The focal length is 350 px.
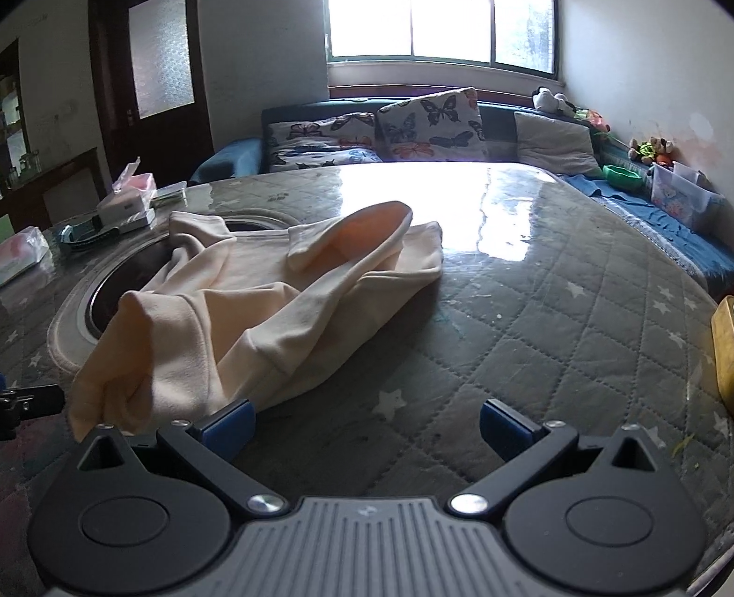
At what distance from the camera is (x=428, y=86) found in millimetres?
2151

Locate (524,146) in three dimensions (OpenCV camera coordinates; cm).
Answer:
(101.9, -100.3, 194.9)

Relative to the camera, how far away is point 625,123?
178.8cm

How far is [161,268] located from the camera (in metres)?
0.351

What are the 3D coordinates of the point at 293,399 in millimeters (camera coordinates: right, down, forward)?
(-43, 59, 194)

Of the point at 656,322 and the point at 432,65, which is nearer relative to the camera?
the point at 656,322

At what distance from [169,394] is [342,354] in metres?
0.102

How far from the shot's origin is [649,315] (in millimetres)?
240

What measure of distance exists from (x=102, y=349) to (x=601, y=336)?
33.7 centimetres

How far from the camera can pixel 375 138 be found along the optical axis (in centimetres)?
188.7

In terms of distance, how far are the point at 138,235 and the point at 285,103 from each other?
186.1 centimetres

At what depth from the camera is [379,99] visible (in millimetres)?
1942

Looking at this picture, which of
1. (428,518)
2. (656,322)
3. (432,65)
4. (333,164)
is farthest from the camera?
(432,65)

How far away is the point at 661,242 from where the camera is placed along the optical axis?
3.569ft

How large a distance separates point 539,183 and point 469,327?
44.4 centimetres

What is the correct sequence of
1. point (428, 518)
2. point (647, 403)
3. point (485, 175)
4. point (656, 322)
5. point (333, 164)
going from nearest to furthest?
point (428, 518) → point (647, 403) → point (656, 322) → point (485, 175) → point (333, 164)

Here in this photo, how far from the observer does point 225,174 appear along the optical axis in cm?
133.7

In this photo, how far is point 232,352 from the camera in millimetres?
191

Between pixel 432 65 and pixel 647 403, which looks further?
pixel 432 65

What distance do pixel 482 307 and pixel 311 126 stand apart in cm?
188.9

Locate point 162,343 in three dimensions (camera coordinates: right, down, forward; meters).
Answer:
(-0.115, 0.024, 0.169)

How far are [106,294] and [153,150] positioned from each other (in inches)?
97.29
